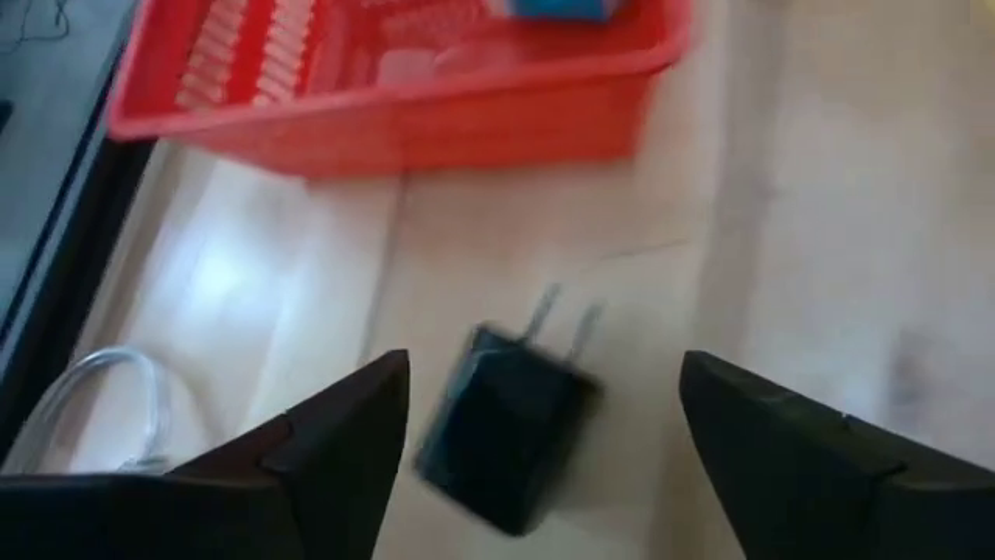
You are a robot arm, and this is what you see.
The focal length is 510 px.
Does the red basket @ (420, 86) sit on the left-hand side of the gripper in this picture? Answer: yes
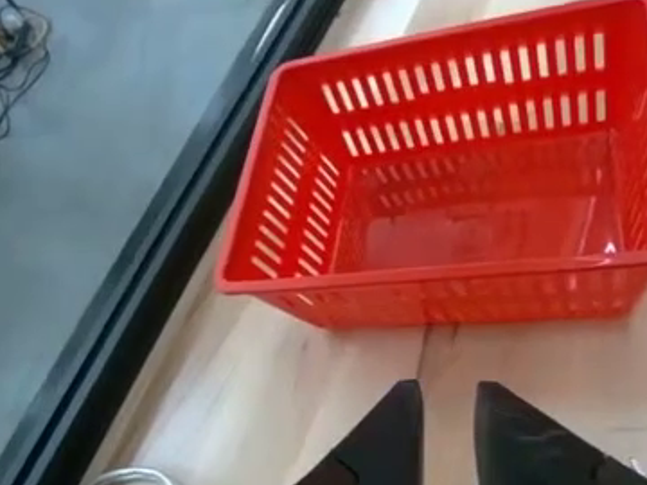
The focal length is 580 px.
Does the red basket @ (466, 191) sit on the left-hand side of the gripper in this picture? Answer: no
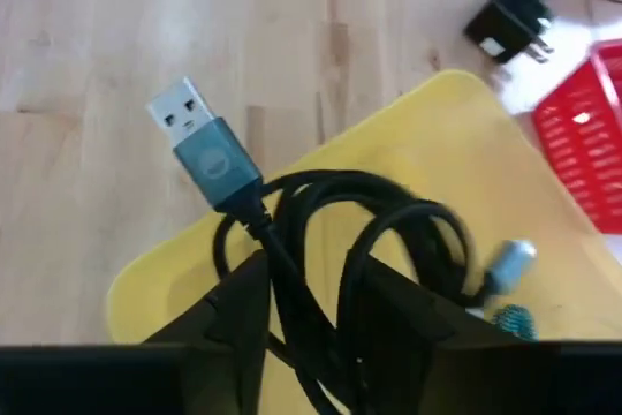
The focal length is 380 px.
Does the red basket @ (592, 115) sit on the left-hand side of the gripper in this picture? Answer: no
